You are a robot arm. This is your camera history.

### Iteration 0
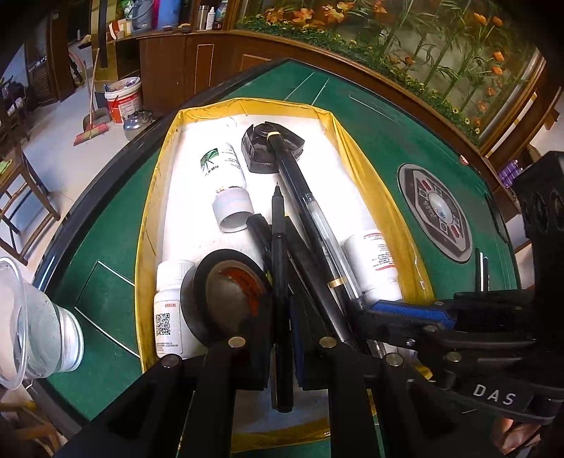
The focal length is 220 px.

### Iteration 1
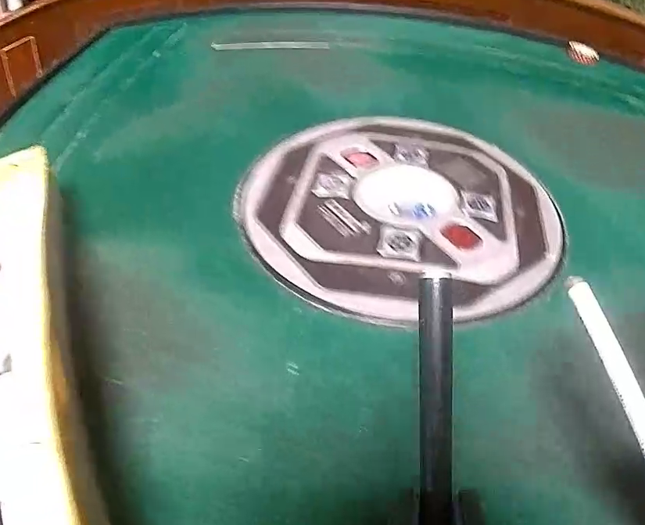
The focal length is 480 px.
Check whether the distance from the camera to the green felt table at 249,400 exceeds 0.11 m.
Yes.
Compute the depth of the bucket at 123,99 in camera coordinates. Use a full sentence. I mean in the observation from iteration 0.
In camera coordinates, the bucket at 123,99 has a depth of 1.033 m.
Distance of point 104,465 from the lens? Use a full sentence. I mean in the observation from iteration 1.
Relative to the camera, point 104,465 sits at a depth of 0.172 m.
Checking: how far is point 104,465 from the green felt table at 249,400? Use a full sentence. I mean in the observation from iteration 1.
Measured in 3D, the distance from point 104,465 to the green felt table at 249,400 is 0.069 m.
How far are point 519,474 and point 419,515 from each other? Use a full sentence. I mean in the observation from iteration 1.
Measured in 3D, the distance from point 519,474 to point 419,515 is 0.082 m.
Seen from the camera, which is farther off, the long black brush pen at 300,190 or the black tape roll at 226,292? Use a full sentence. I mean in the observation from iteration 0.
Between the long black brush pen at 300,190 and the black tape roll at 226,292, the greater distance from the camera belongs to the long black brush pen.
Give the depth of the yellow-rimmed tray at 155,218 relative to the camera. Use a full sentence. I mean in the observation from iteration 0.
Looking through the camera, the yellow-rimmed tray at 155,218 is about 0.135 m away.
